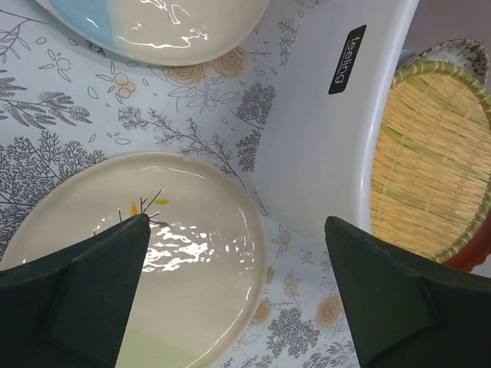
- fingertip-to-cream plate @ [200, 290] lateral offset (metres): left by 0.03
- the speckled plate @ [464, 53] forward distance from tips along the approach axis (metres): 0.18
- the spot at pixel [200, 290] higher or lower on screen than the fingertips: lower
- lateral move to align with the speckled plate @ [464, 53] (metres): right by 0.20
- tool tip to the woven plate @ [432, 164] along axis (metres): 0.11
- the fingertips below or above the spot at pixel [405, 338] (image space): above
